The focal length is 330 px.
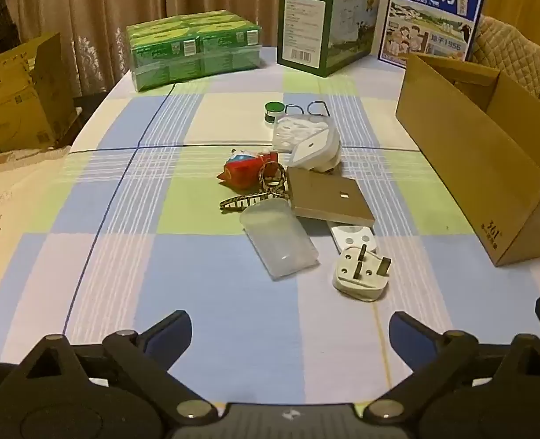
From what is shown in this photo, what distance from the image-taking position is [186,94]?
1.872ft

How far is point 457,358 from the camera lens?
0.07 meters

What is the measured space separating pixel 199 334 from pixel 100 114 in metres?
0.47

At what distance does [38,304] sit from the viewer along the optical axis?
0.881 feet

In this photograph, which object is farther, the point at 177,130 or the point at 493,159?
the point at 177,130

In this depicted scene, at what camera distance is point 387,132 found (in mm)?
500

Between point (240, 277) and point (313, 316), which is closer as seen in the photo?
point (313, 316)

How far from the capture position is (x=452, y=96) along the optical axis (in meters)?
0.36

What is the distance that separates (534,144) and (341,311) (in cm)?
45.9

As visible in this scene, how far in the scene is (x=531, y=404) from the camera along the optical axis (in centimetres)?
4.4

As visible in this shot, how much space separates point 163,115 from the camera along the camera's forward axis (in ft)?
1.70

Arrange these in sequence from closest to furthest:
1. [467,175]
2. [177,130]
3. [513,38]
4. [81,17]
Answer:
[467,175], [177,130], [513,38], [81,17]

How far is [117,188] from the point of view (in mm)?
391

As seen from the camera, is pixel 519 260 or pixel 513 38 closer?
pixel 519 260

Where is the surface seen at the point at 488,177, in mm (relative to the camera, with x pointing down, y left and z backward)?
(-51, -247, -312)

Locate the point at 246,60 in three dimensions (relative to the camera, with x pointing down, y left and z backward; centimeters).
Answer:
(-33.4, 5.4, -63.2)

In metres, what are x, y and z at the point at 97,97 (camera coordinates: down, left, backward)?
(-0.663, 0.936, -1.516)

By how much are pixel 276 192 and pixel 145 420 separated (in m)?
0.31

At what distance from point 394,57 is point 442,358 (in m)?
0.83

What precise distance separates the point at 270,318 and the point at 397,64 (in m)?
0.74

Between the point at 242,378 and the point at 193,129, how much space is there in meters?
0.38

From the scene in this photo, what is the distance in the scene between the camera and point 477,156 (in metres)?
0.33

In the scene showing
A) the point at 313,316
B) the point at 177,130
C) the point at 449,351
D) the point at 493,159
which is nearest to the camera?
the point at 449,351
